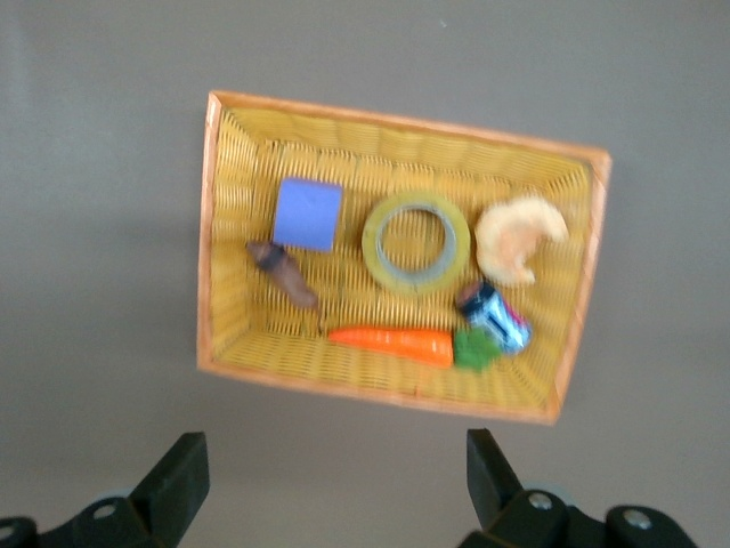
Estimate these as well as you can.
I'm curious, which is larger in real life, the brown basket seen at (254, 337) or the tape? brown basket
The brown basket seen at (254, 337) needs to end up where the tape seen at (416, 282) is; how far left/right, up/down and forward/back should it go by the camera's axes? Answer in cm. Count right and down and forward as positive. (+18.1, -6.2, -1.0)
